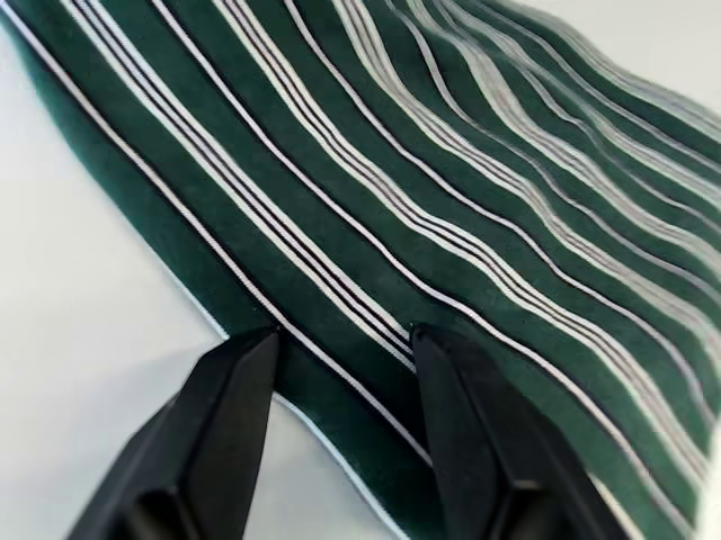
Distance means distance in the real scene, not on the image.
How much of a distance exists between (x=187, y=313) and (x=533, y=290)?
110 mm

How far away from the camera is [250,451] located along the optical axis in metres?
0.074

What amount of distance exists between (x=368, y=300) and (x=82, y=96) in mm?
108

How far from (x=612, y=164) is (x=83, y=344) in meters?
0.209

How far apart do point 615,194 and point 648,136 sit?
5.0 centimetres

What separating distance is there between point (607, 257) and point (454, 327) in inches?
2.91

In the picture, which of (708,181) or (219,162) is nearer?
(219,162)

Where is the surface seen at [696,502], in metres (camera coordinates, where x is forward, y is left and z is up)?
(0.107, -0.110, -0.068)

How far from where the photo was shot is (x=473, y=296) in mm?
112

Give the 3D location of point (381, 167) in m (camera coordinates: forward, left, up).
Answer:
(0.123, -0.008, 0.045)

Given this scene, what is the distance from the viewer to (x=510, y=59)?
156 millimetres

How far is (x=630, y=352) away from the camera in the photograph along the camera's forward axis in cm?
11.6

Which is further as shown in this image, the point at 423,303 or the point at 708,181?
the point at 708,181

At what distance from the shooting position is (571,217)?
133 mm

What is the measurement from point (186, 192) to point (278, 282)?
39 mm

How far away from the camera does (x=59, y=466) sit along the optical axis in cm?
8.3

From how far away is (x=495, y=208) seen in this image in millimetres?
125

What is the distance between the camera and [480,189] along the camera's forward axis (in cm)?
12.7

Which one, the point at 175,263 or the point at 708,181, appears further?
the point at 708,181

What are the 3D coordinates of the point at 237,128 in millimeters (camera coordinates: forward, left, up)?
(113, 40, 54)

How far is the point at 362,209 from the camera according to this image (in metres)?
0.115
